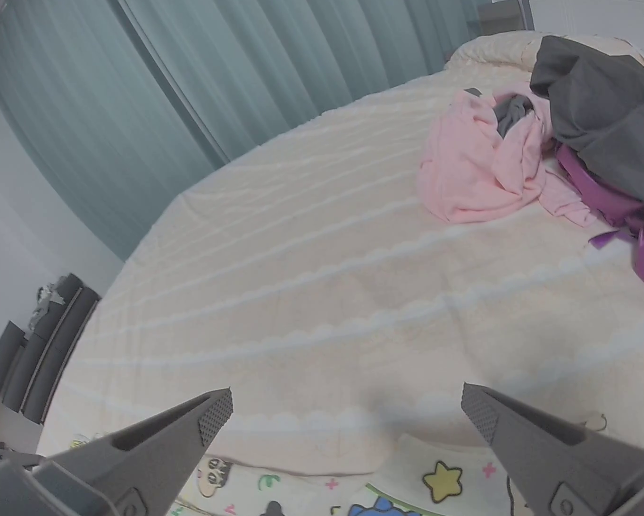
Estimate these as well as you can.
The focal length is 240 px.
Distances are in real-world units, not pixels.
Operator: How far does the point at (174, 85) sit from the point at (133, 170)? Reply in plain English.
Robot: The Euclidean distance from the point at (133, 170) to the point at (174, 85) measures 65.4 cm.
Operator: The point at (174, 85) and the point at (133, 170): which of them is farther from the lens? Reply in plain English.
Robot: For the point at (174, 85) versus the point at (133, 170), the deeper object is the point at (133, 170).
Operator: Guess how far the point at (186, 164) is from the lens. Reply in plain English.
Robot: From where the picture was taken, the point at (186, 164) is about 138.8 cm away.
Operator: I want to know how far the point at (186, 164) is from the point at (144, 96). Reply in plain English.
Robot: The point at (144, 96) lies at a distance from the point at (186, 164) of about 49.8 cm.
Operator: From this vantage point, how far off is the point at (391, 338)? Reply in plain English.
Robot: Measured from the camera, the point at (391, 338) is 18.3 cm away.
Operator: How much more remote from the camera is the point at (144, 96) than the point at (399, 174)? Reply in plain English.
Robot: The depth of the point at (144, 96) minus the depth of the point at (399, 174) comes out to 75.5 cm.
